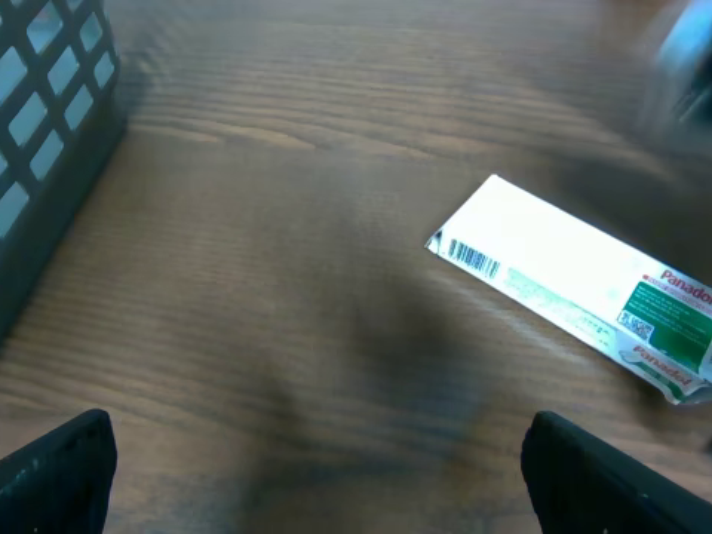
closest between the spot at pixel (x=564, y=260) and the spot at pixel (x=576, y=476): The spot at pixel (x=576, y=476).
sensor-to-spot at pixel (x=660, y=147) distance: 0.304 m.
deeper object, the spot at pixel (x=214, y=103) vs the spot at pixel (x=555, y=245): The spot at pixel (x=214, y=103).
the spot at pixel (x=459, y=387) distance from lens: 0.219 m.
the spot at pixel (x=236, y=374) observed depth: 0.217 m.
